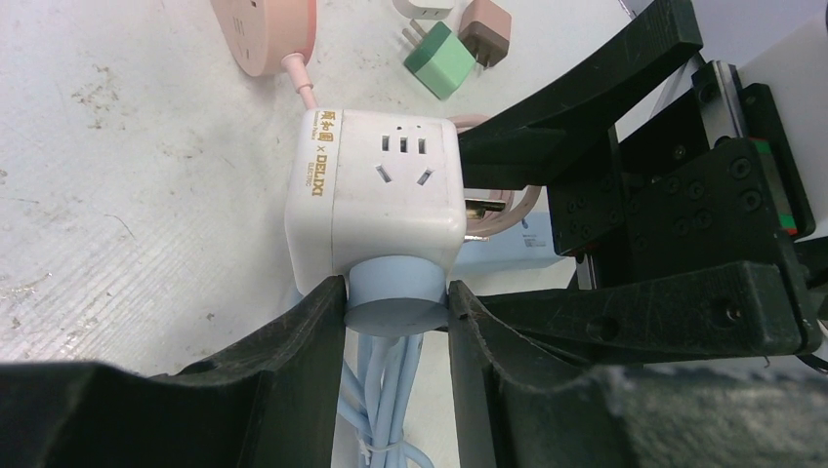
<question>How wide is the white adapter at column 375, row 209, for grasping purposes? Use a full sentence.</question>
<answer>For the white adapter at column 375, row 209, the width is 5.6 cm.</answer>
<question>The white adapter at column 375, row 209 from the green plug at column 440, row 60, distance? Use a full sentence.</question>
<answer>A string stretched from the white adapter at column 375, row 209 to the green plug at column 440, row 60 would measure 24.0 cm.</answer>
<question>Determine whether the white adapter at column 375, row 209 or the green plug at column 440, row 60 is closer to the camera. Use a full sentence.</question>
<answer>Looking at the white adapter at column 375, row 209 and the green plug at column 440, row 60, what sits nearer the lens is the white adapter.</answer>
